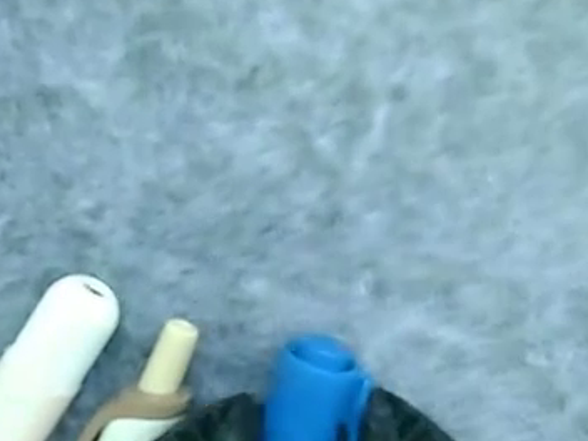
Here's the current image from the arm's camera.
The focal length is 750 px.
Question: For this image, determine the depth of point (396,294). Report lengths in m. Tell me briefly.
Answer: In this image, the depth of point (396,294) is roughly 0.113 meters.

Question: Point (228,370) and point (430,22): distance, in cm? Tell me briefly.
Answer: The vector from point (228,370) to point (430,22) has a length of 6.0 centimeters.

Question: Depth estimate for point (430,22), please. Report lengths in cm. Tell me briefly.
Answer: The depth of point (430,22) is 10.6 centimeters.

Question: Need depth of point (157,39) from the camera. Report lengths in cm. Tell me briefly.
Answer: Point (157,39) is at a depth of 10.9 centimeters.

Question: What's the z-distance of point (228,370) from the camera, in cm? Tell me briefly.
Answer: Point (228,370) sits 11.7 centimeters from the camera.

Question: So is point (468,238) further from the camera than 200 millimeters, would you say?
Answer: No

